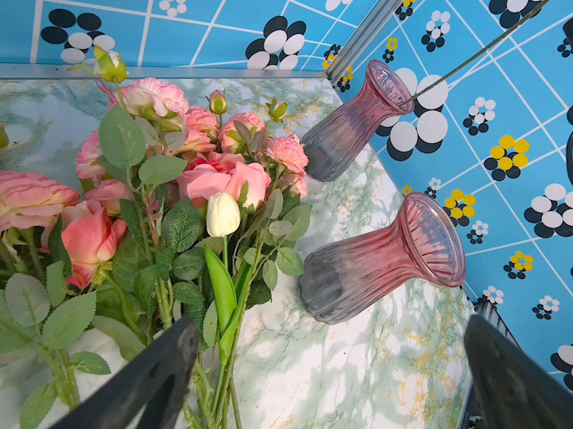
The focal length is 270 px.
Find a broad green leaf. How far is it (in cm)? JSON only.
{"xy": [66, 323], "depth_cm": 22.6}
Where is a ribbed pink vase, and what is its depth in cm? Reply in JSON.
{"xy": [357, 268], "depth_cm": 32.7}
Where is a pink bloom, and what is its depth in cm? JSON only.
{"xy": [284, 150], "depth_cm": 38.8}
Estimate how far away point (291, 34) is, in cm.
61.6
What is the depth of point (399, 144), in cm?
76.6
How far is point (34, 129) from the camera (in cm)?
30.8
